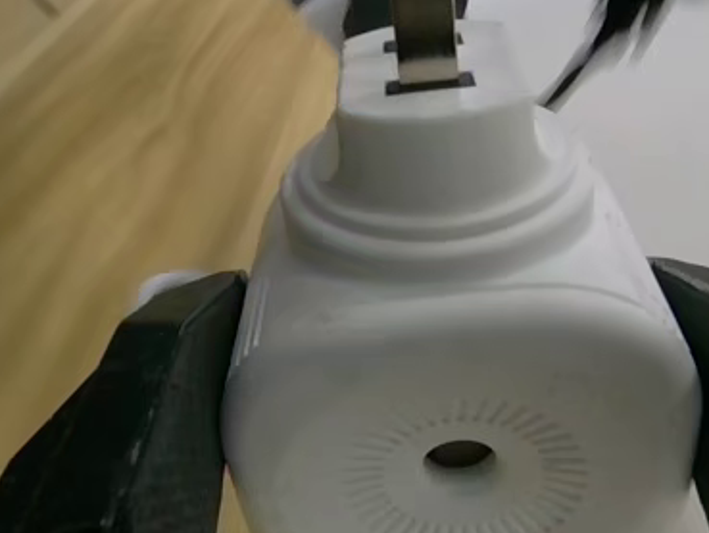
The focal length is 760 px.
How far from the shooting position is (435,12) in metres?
0.084

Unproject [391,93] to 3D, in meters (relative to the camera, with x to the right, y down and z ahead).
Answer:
(0.004, -0.020, 0.084)

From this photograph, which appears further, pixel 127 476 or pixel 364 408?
pixel 364 408

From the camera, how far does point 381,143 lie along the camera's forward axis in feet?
0.261

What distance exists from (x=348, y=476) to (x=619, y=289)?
1.51 inches

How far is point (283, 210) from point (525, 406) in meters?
0.037

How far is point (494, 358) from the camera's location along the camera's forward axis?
80mm

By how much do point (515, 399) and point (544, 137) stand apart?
0.030m

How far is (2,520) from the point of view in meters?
0.063

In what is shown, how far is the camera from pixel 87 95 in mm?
367

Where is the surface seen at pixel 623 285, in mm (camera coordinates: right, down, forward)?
(29, 2, 80)

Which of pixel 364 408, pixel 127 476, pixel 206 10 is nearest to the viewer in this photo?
pixel 127 476

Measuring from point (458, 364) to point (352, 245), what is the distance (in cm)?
1.7

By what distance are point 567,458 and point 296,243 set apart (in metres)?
0.041

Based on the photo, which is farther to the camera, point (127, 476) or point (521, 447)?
point (521, 447)

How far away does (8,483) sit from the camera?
6.5cm

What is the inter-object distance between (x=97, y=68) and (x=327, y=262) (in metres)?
0.339

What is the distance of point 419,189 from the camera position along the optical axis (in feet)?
0.262

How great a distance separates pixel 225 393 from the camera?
3.50 inches

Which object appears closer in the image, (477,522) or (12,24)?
(477,522)

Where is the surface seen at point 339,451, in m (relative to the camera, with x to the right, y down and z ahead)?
(-0.002, 0.021, 0.088)

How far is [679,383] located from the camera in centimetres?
8.1

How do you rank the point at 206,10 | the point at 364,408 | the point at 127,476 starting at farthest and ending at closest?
the point at 206,10 > the point at 364,408 > the point at 127,476
